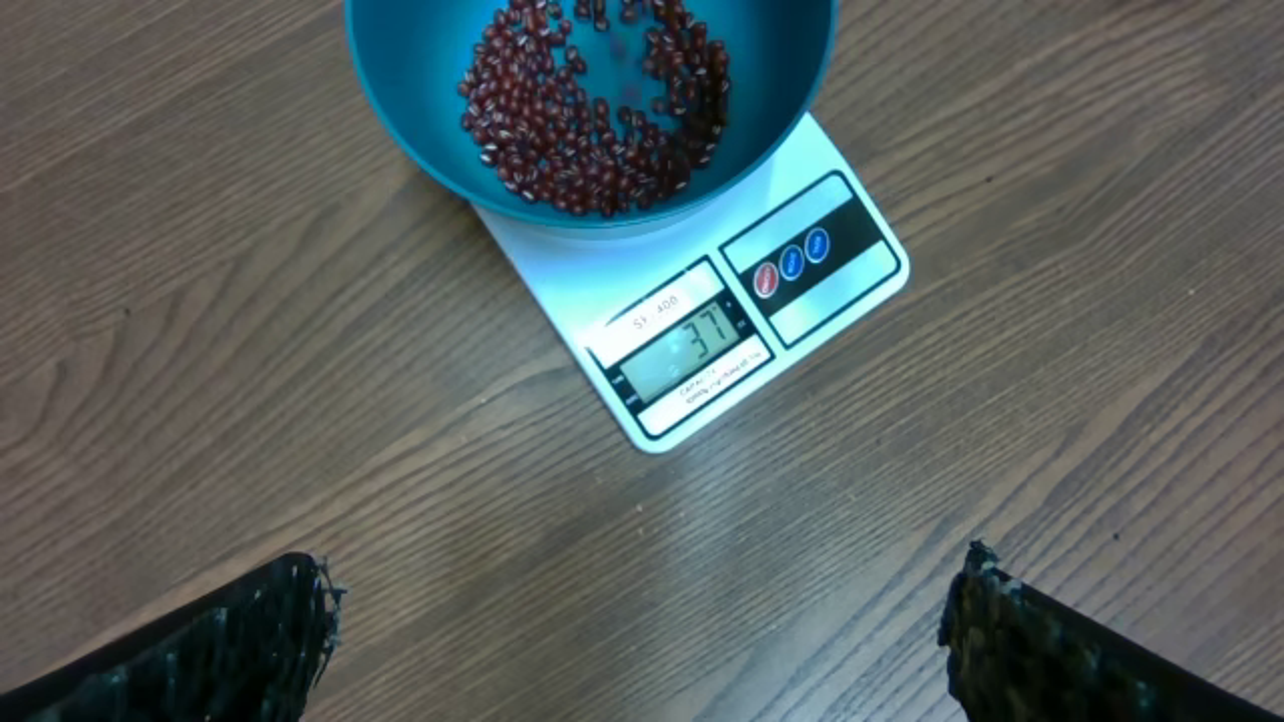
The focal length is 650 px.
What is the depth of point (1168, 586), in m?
0.296
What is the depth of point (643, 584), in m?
0.293
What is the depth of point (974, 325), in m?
0.310
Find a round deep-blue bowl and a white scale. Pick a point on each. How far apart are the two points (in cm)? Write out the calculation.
Round deep-blue bowl: pixel (412, 37), depth ≈ 24.9 cm
White scale: pixel (693, 301), depth ≈ 28.9 cm
Gap in the image plane ≈ 14.8 cm
Depth gap = 28.9 − 24.9 = 4.0 cm
Distance = √(gap in the image plane² + depth gap²) = √(14.8² + 4.0²) = 15.3 cm
